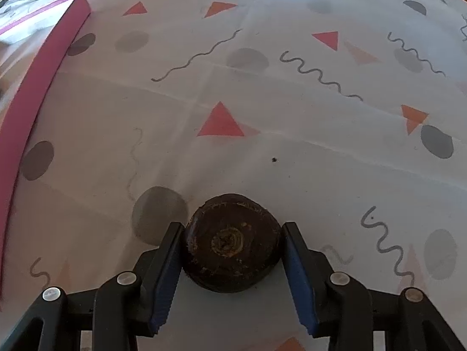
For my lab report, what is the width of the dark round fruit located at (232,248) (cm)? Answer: 4.0
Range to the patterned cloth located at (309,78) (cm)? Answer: 17.4
